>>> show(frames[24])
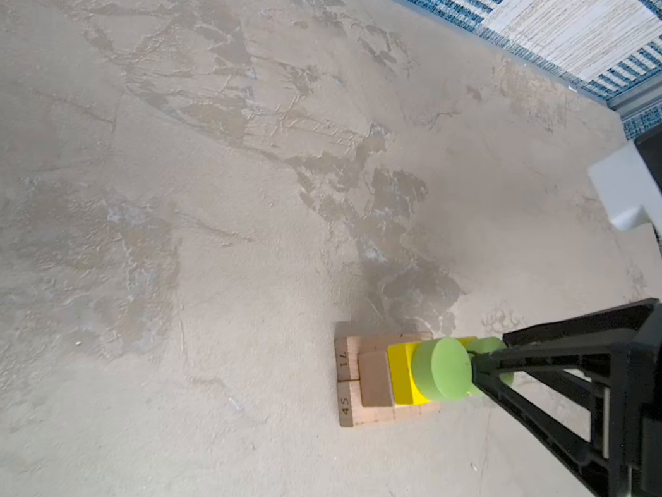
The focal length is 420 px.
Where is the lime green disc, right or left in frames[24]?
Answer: Right
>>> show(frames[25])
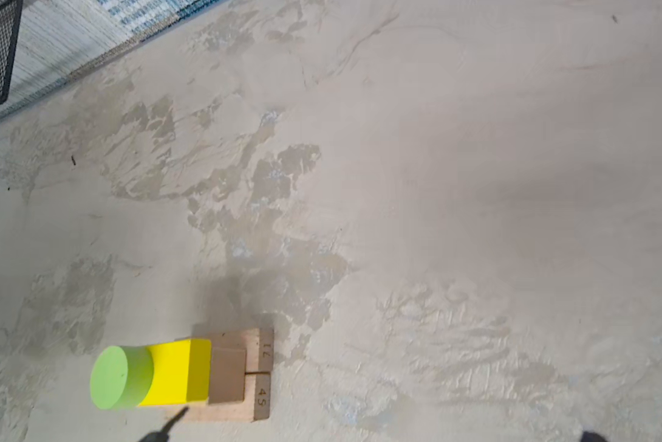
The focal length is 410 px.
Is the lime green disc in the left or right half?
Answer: Left
